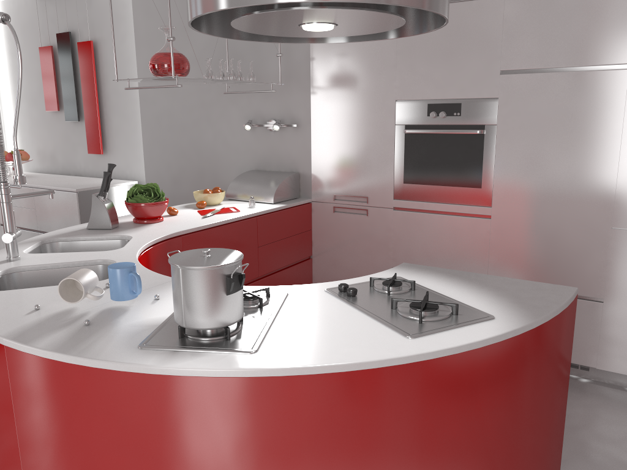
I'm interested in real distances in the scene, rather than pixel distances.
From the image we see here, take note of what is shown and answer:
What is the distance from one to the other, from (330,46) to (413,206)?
113 cm

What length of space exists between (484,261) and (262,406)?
2.20m

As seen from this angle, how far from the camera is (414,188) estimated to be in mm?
3275

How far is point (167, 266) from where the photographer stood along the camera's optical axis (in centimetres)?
263

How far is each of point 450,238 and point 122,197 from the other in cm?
289

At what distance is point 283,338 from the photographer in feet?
4.52

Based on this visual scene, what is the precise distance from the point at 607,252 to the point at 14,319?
266cm

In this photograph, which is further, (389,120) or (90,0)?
(90,0)

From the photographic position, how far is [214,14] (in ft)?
4.92

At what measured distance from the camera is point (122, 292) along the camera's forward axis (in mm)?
1605

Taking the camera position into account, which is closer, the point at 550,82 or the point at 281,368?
the point at 281,368

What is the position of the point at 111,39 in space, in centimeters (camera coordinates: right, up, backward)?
(-177, 171, -475)

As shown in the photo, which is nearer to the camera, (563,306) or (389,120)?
(563,306)

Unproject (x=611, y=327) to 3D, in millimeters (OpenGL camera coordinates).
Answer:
(1557, -484, -2832)

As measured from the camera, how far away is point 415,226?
3.32 m

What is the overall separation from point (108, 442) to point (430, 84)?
2.53 m

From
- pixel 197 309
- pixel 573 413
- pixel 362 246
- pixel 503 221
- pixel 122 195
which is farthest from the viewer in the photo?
pixel 122 195

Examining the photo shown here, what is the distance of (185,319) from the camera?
1.34 meters

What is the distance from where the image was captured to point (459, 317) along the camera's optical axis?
4.90ft

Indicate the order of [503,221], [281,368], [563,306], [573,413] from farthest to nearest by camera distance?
[503,221], [573,413], [563,306], [281,368]

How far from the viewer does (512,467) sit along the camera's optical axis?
1534mm

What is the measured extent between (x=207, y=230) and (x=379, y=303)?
1.47 metres

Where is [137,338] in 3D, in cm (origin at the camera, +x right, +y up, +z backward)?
(-45, -26, -139)
